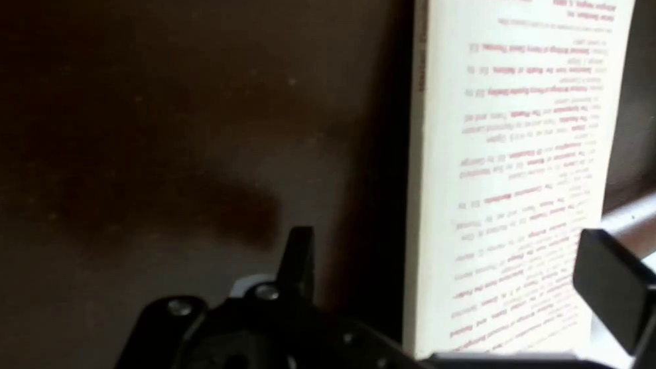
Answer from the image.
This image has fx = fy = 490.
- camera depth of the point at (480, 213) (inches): 7.1
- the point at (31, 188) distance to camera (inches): 4.7
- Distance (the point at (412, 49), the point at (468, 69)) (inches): 0.8
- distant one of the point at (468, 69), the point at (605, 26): point at (605, 26)
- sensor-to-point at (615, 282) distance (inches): 5.2
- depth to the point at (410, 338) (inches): 7.0
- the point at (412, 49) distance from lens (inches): 6.5
